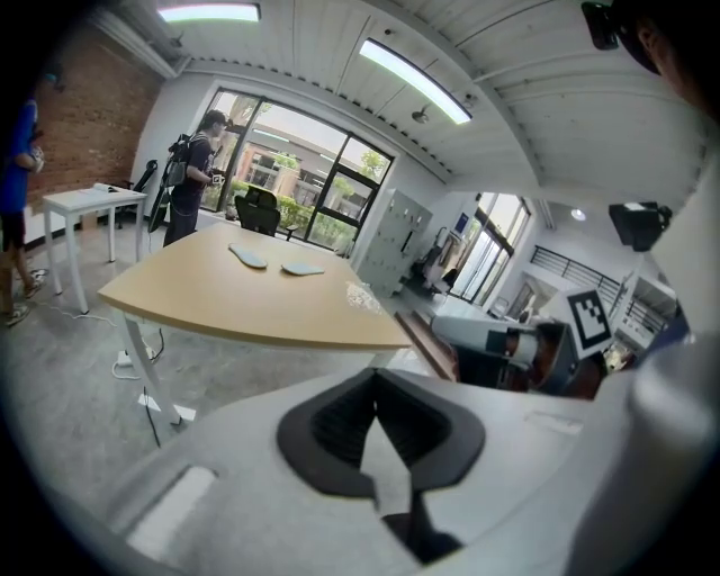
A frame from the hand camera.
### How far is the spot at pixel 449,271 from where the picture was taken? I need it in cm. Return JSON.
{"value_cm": 394.9}

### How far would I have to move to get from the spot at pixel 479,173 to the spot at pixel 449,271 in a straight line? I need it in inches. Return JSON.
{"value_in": 90.6}

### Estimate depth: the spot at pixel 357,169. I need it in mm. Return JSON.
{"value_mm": 2744}

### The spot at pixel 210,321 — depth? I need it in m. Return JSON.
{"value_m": 0.309}

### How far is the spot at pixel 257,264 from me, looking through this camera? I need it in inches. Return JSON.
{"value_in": 24.7}

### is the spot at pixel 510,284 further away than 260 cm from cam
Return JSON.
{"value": true}

